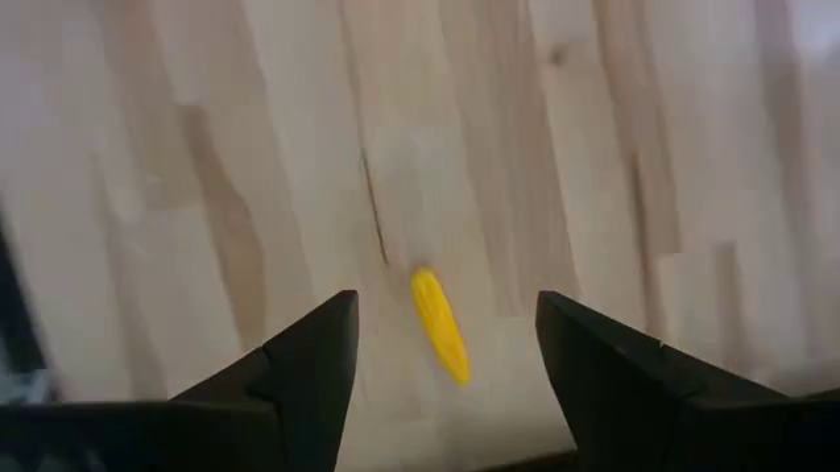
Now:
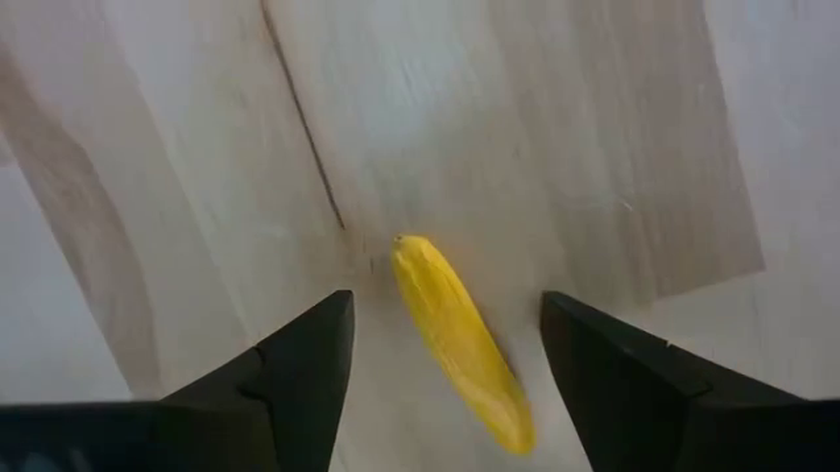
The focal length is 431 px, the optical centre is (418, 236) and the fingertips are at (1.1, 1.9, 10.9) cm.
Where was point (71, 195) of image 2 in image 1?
[233, 229]
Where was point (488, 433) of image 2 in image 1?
[449, 374]
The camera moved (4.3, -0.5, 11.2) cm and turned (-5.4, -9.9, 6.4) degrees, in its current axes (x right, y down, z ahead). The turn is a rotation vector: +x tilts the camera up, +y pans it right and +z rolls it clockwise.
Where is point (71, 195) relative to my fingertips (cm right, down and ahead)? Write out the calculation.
Match in image 1: (233, 229)
Lens distortion: small
Corrected for the turn = (233, 229) rotated by (5.4, 9.9, -6.4) degrees = (313, 205)
Shift in x = 313 - 71 = 242 px
Pixels from centre = 313 - 418 = -105 px
Depth = (focal length * move right - pixels from centre * move ahead) / shift = (431 * 4.3 - (-105) * 11.2) / 242 = (1853.3 - (-1176)) / 242 = 3029.3 / 242 = 12.5 cm
Right of the camera = (x - centre x) * depth / focal length = (71 - 418) * 12.5 / 431 = -10.1 cm
Down from the camera = (y - centre y) * depth / focal length = (195 - 236) * 12.5 / 431 = -1.2 cm
Offset = (right, down, depth) - fingertips = (-10.1, -1.2, 12.5) - (1.1, 1.9, 10.9) = (-11.2, -3.1, 1.6) cm
Is that point where the fingertips would close? no
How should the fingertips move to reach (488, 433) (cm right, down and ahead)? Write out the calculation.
Match in image 1: (449, 374)
Lens distortion: small
Corrected for the turn = (449, 374) rotated by (5.4, 9.9, -6.4) degrees = (537, 325)
Shift in y = 325 - 433 = -108 px
Pixels from centre = 325 - 236 = 89 px
Depth = (focal length * move down - pixels from centre * move ahead) / shift = (431 * (-0.5) - 89 * 11.2) / (-108) = (-215.5 - 996.8) / (-108) = -1212.3 / (-108) = 11.2 cm
Right of the camera = (x - centre x) * depth / focal length = (488 - 418) * 11.2 / 431 = 1.8 cm
Down from the camera = (y - centre y) * depth / focal length = (433 - 236) * 11.2 / 431 = 5.1 cm
Offset = (right, down, depth) - fingertips = (1.8, 5.1, 11.2) - (1.1, 1.9, 10.9) = (0.7, 3.2, 0.3) cm
Is that point where the fingertips would close? no
